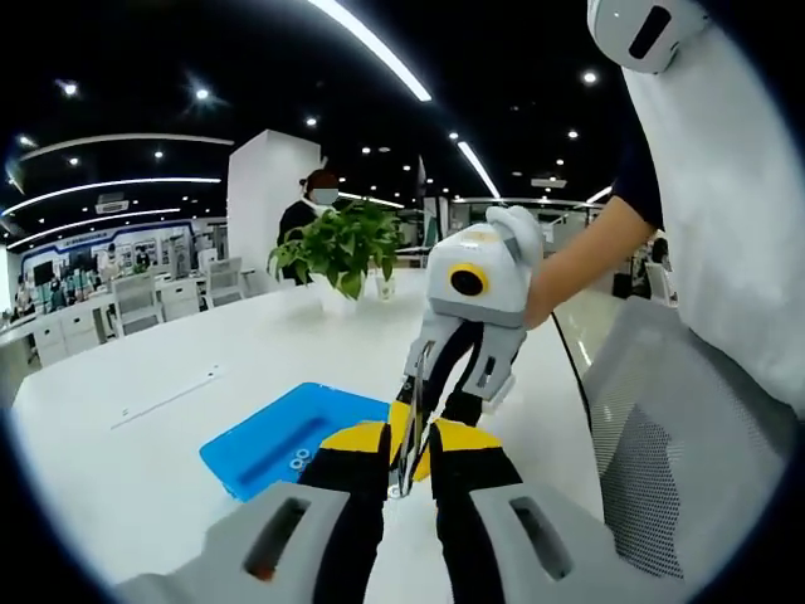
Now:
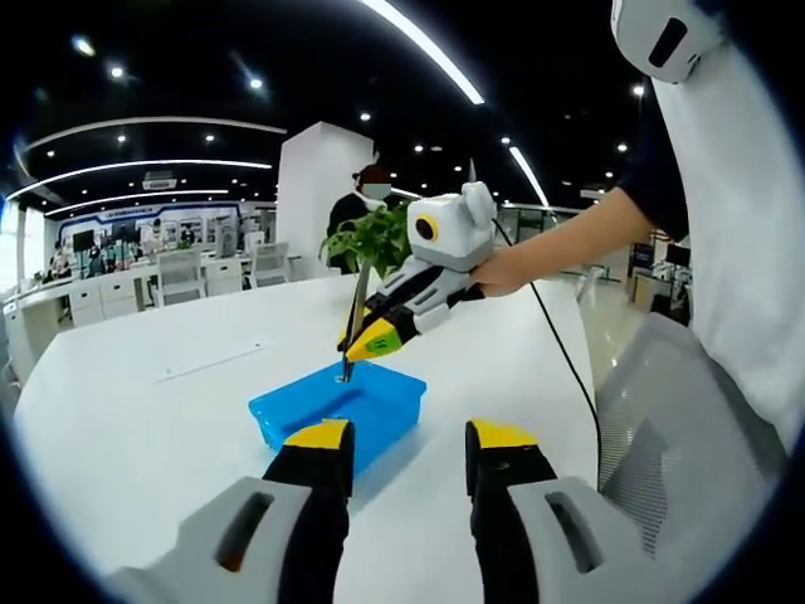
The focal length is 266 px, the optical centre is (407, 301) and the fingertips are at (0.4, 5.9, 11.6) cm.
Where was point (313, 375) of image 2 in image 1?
[268, 408]
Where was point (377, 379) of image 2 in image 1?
[339, 404]
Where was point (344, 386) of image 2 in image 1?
[302, 417]
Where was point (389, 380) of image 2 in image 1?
[351, 405]
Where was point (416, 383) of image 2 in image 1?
[379, 404]
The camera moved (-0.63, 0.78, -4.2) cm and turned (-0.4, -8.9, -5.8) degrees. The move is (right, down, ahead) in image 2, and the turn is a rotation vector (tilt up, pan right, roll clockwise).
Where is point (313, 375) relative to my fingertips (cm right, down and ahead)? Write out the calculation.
Match in image 1: (268, 408)
Lens distortion: too large to triangulate
Estimated depth ≈ 29.7 cm
Right of the camera ≈ -11.2 cm
Down from the camera ≈ 8.9 cm
Offset = (right, down, depth) − fingertips = (-11.2, 8.9, 29.7) − (0.4, 5.9, 11.6) = (-11.6, 3.0, 18.1) cm
Between the fingers? no
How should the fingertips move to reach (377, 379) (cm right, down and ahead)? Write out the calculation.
Match in image 1: (339, 404)
Lens distortion: too large to triangulate
Estimated depth ≈ 33.1 cm
Right of the camera ≈ -3.7 cm
Down from the camera ≈ 10.0 cm
Offset = (right, down, depth) − fingertips = (-3.7, 10.0, 33.1) − (0.4, 5.9, 11.6) = (-4.1, 4.1, 21.5) cm
Between the fingers? no
